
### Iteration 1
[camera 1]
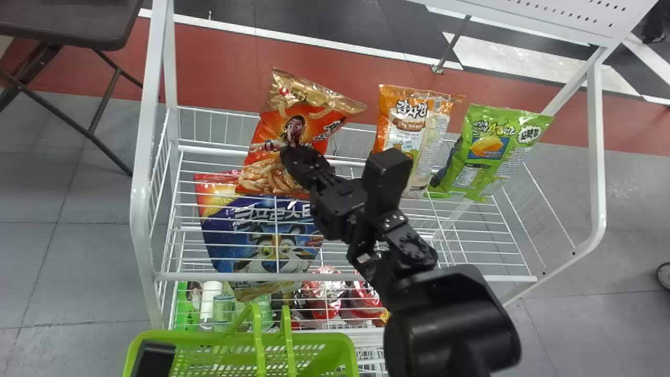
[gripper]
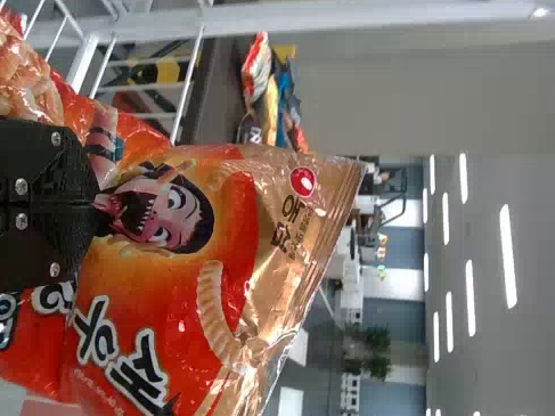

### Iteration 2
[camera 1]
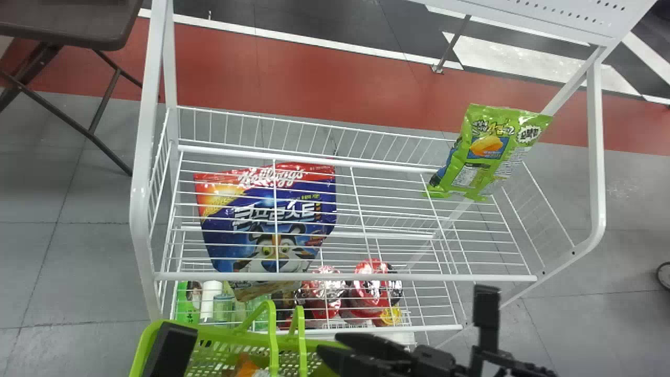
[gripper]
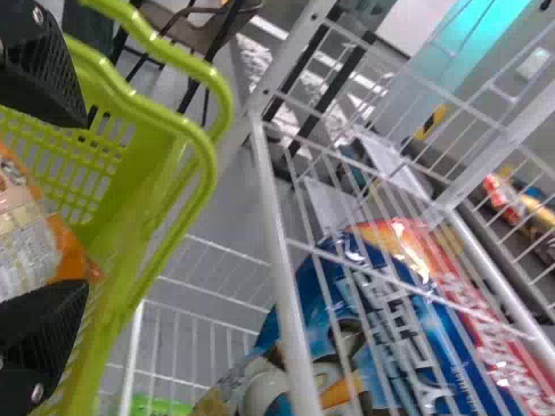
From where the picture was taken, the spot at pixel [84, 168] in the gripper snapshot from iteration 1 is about 16 cm away.

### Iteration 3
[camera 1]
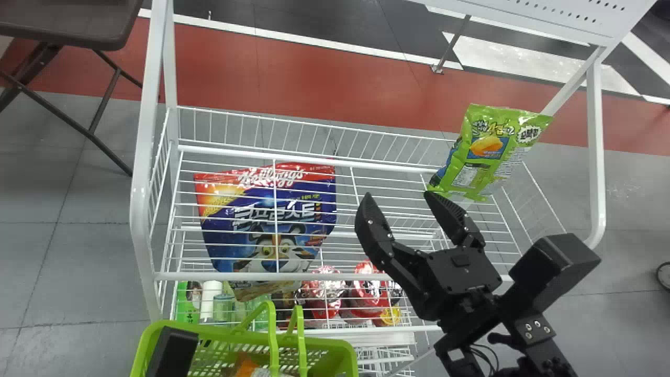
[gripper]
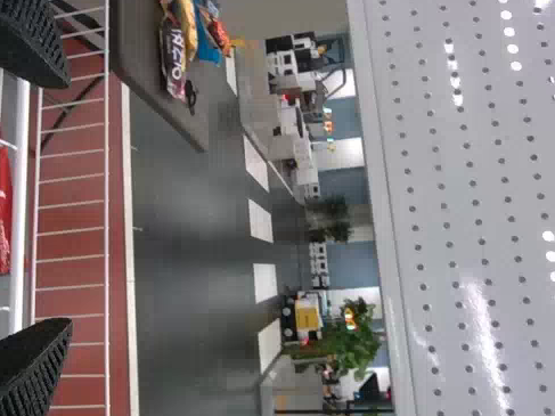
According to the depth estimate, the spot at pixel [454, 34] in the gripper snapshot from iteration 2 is 227 cm from the camera.
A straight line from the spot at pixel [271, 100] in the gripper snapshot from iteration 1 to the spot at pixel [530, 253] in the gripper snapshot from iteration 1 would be 402 cm long.
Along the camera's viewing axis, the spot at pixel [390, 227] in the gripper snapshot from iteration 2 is 44 cm out.
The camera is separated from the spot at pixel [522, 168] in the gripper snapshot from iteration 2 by 186 cm.
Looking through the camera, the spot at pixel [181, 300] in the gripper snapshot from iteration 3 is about 347 cm away.
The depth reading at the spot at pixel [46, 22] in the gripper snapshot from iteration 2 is 13 cm.
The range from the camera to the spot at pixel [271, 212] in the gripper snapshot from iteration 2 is 29 cm.
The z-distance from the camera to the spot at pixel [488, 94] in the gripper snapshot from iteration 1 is 189 cm.
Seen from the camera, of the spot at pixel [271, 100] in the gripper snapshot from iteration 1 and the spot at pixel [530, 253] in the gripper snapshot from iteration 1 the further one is the spot at pixel [530, 253] in the gripper snapshot from iteration 1.
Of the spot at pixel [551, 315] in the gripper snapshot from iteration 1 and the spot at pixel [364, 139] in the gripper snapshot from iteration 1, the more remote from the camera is the spot at pixel [551, 315] in the gripper snapshot from iteration 1.
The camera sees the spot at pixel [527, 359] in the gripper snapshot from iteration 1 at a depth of 443 cm.
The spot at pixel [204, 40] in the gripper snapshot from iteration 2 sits 205 cm from the camera.
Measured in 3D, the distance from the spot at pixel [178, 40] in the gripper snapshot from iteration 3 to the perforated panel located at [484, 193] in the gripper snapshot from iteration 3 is 120 cm.
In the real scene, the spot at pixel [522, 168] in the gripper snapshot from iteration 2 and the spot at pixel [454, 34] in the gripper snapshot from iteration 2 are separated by 82 cm, point to point.
